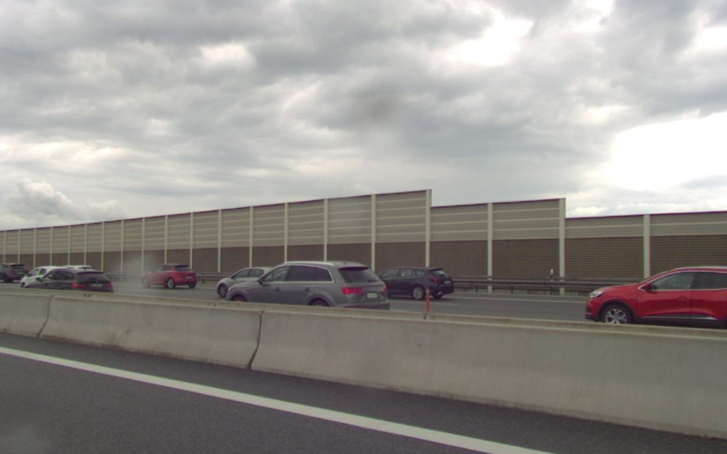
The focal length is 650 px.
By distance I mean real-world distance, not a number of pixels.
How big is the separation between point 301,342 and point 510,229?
29311 mm

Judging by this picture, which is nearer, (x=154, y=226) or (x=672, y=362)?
(x=672, y=362)

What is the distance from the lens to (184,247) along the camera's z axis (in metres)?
55.5

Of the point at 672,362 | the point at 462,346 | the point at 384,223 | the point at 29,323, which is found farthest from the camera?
the point at 384,223

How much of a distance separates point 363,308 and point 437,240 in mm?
23943

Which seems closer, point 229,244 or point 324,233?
point 324,233

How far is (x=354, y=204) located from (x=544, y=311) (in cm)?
2024

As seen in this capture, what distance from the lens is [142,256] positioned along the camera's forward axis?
5966 centimetres

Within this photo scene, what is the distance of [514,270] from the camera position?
35928 millimetres

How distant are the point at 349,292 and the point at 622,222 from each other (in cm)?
2156

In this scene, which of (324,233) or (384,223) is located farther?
(324,233)

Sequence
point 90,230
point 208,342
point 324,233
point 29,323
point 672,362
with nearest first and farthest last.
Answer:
1. point 672,362
2. point 208,342
3. point 29,323
4. point 324,233
5. point 90,230

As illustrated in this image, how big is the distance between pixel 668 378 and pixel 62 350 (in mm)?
9704

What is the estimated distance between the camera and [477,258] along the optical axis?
122 ft

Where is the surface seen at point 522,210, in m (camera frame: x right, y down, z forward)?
(8.47, -0.85, 36.06)

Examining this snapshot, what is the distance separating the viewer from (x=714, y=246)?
30.4 metres

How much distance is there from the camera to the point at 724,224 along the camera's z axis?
3035cm

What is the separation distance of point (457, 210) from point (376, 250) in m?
6.04

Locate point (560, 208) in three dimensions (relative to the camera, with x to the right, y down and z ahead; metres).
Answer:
(10.10, -0.88, 34.68)

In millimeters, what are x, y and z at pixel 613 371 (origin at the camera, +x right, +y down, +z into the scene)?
(2295, 1297, 6201)

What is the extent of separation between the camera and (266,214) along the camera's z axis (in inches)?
1911

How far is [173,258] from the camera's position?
184 ft

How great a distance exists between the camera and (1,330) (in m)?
13.3
